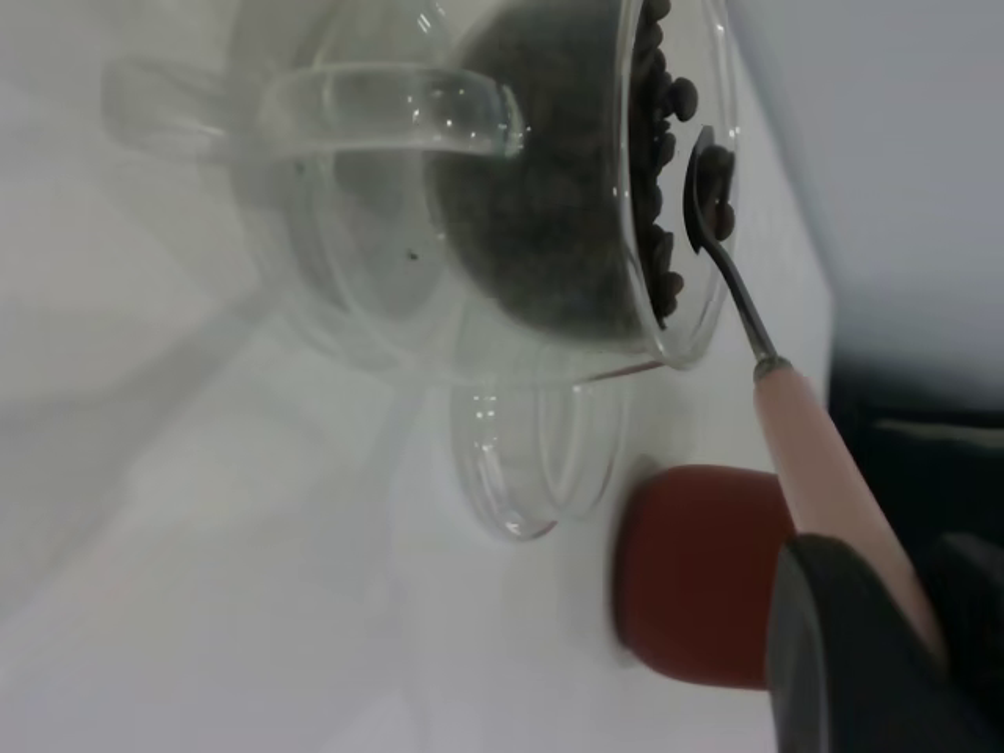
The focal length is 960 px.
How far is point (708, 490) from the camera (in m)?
0.40
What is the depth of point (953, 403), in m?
1.17
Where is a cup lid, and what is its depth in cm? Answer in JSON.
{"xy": [534, 457], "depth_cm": 33.3}
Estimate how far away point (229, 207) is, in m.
0.20
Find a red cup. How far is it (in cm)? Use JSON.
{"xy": [697, 571], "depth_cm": 37.8}
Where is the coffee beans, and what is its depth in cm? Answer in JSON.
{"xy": [669, 141], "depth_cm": 23.1}
